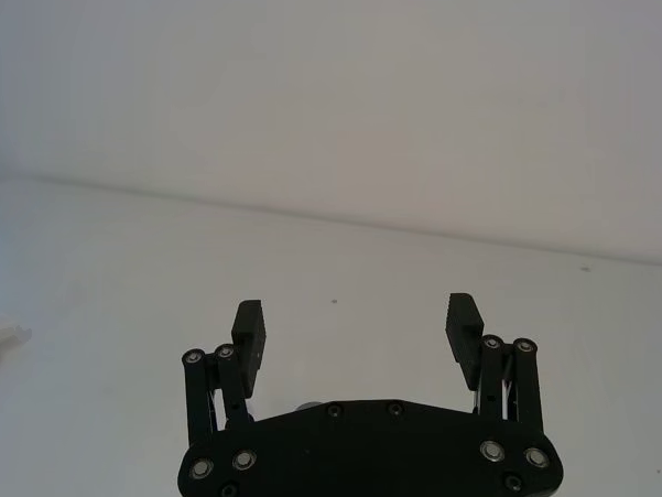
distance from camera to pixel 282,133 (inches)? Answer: 20.0
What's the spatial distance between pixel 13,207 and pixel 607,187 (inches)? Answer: 28.4
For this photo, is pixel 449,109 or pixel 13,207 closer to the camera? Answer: pixel 449,109
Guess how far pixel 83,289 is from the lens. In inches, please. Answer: 17.2
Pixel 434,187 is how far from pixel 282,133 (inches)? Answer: 7.4
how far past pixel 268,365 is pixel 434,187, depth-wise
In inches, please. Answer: 5.6
